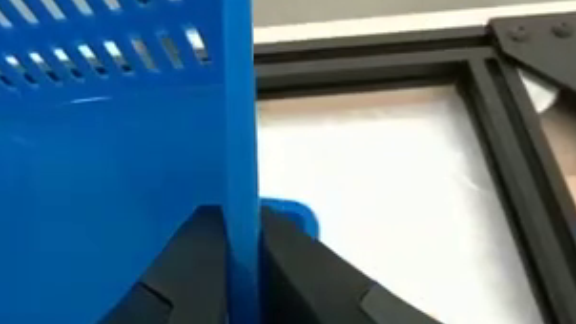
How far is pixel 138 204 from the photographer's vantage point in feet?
0.54

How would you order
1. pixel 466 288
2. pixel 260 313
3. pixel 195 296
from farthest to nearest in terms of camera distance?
1. pixel 466 288
2. pixel 260 313
3. pixel 195 296

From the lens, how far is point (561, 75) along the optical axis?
0.29m

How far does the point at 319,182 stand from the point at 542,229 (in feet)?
0.29

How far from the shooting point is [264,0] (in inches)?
55.65

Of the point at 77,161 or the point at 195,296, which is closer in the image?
the point at 195,296

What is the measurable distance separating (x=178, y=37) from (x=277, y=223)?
79 millimetres

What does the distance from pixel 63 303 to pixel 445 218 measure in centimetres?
16.8

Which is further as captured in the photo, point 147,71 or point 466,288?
point 466,288

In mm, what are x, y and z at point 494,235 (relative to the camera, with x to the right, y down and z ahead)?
(82, 29, 270)

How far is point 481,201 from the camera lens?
0.28 meters

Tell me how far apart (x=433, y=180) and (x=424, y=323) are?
214 mm

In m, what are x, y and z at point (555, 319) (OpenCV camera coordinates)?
(0.097, 0.058, 0.249)

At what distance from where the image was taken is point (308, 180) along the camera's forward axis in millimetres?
275

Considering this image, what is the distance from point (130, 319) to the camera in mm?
66

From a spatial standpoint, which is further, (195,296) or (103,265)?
(103,265)

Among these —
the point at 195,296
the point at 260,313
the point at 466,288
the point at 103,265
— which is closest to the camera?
the point at 195,296

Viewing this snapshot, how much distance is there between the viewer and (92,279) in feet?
0.52

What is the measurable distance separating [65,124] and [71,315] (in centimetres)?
5.5

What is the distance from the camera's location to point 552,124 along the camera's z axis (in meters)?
0.30

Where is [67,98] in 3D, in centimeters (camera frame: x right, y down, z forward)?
(-6.5, -1.9, 17.7)

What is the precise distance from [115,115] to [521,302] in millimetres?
174

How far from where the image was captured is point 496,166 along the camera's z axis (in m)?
0.28
